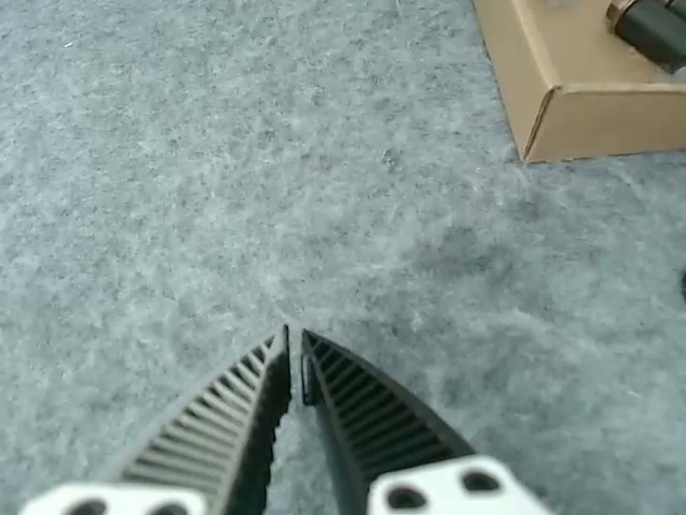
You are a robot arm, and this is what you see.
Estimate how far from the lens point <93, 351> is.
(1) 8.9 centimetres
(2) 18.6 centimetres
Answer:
2
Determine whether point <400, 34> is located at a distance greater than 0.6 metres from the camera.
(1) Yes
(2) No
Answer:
2
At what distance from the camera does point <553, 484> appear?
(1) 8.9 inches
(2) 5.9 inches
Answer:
2
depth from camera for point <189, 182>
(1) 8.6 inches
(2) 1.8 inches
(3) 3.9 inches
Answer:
1
